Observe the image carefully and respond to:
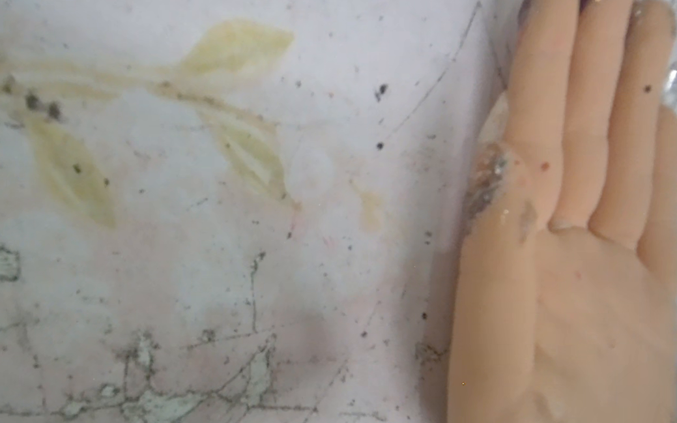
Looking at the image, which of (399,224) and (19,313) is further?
(399,224)

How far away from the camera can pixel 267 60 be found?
0.353ft

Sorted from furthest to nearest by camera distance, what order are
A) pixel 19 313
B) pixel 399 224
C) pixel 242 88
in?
1. pixel 399 224
2. pixel 242 88
3. pixel 19 313

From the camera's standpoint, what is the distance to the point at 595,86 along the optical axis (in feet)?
0.473

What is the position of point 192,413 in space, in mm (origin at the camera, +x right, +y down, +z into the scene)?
(-35, 46, 97)

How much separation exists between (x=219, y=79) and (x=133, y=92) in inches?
0.80

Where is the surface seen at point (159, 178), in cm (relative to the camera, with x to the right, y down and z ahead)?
(-4.0, -0.7, 9.2)

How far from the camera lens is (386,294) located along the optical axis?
0.131 m

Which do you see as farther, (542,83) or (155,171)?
(542,83)

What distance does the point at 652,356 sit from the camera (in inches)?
5.51

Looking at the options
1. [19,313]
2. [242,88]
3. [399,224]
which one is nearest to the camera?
[19,313]

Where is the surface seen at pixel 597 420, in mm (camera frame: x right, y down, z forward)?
(61, 48, 119)

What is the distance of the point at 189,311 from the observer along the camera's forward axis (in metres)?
0.096

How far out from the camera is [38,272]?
3.04 inches

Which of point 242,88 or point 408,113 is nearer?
point 242,88

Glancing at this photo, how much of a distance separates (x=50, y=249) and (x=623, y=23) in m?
0.157

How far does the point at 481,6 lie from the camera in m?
0.149

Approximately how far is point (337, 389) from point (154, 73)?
0.294 ft

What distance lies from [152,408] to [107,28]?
0.257 ft

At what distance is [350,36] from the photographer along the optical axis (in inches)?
4.80

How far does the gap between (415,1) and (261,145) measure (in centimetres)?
6.0

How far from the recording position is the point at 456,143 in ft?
0.476

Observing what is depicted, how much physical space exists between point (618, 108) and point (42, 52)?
153 mm
